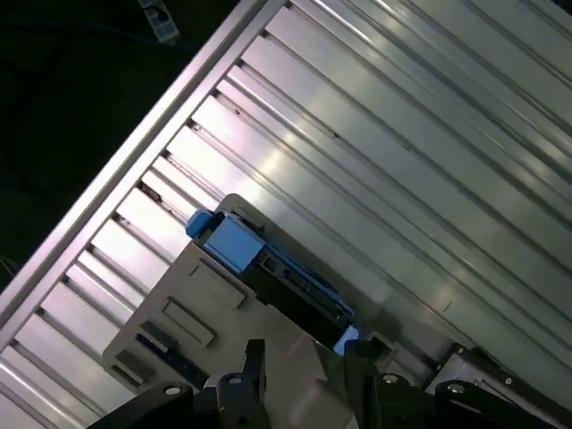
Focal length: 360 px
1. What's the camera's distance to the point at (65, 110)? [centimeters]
119.4 centimeters
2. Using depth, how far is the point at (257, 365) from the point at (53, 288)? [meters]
0.314 meters
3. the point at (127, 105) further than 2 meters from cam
No
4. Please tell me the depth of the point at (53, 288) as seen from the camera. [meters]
0.352 meters
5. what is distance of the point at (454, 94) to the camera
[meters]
0.367 meters
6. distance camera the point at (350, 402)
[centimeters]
13.0 centimeters
